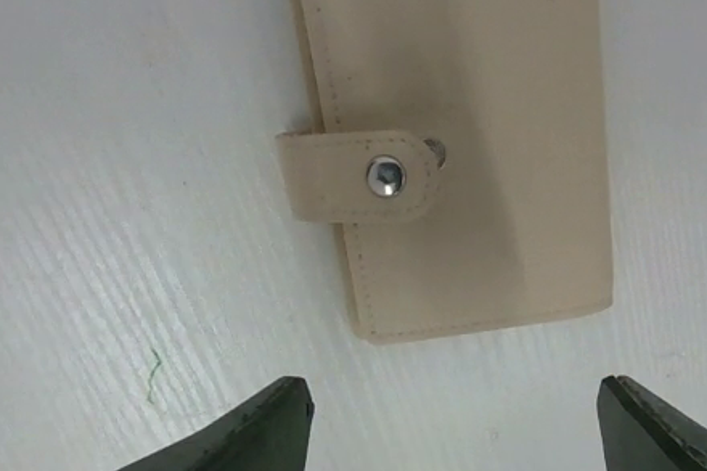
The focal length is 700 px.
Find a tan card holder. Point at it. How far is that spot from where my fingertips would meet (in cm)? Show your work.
Where the fingertips would meet: pixel (451, 389), depth ≈ 15.0 cm
Tan card holder: pixel (484, 251), depth ≈ 19.5 cm
Ahead = object depth − fingertip depth = 19.5 − 15.0 = 4.5 cm
Right of the fingertips ≈ 0.9 cm
Down from the fingertips ≈ -3.3 cm
Straight-line distance = √(ahead² + right² + down²) = √(4.5² + 0.9² + (-3.3)²) = 5.7 cm
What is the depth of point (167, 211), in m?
0.187
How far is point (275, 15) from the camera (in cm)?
17.6
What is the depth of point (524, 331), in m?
0.217
